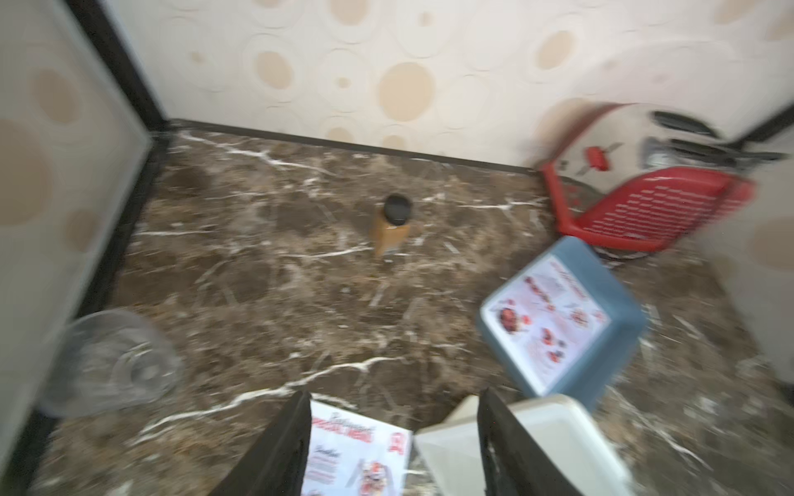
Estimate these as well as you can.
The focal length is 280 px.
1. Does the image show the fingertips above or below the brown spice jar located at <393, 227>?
Below
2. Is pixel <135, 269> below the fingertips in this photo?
No
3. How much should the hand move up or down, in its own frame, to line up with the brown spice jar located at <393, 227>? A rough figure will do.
6 cm down
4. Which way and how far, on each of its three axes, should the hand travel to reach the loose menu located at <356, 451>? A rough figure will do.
4 cm left, 26 cm down, 13 cm forward
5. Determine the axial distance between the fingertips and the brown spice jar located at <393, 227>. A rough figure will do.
Roughly 28 cm
